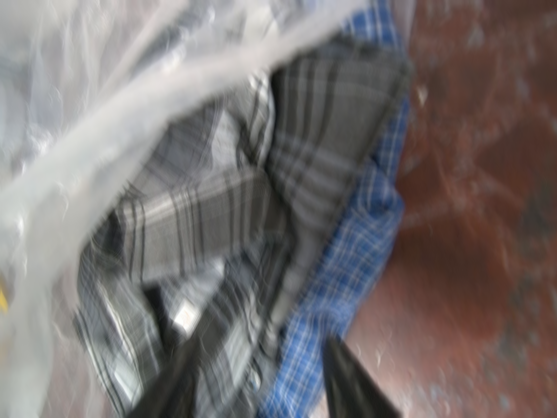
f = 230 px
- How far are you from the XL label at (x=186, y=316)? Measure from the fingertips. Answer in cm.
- It measures 9.6 centimetres.
